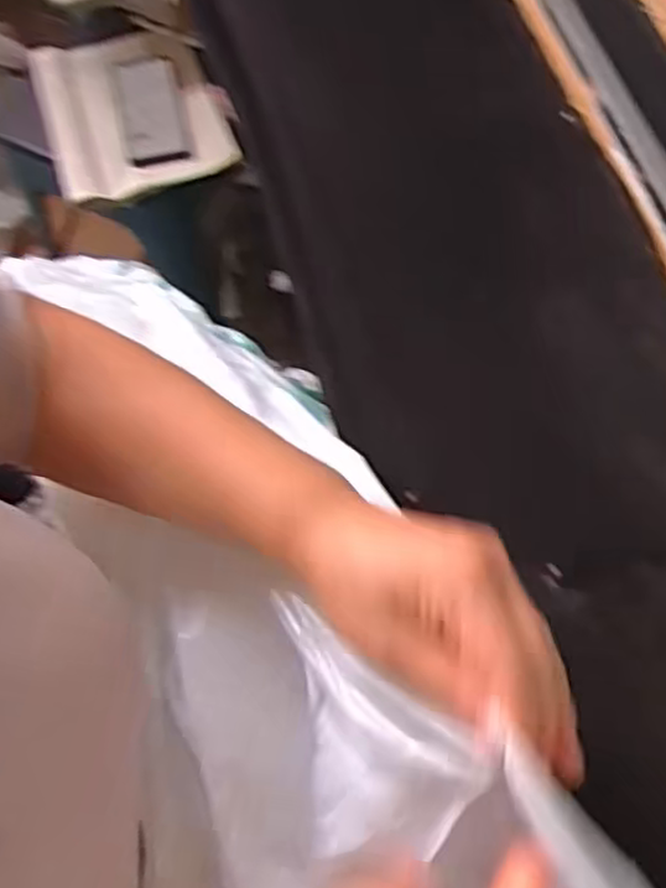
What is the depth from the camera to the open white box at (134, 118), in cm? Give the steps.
Edge pixels: (46, 137), (213, 91)
True span parallel to the image plane ≈ 21.1 cm
Apparent span = √((213 - 46)² + (137 - 91)²) = 173 px
Focal length ≈ 830 px
Depth = focal length · true span / apparent span = 830 · 21.1 / 173 = 101.2 cm
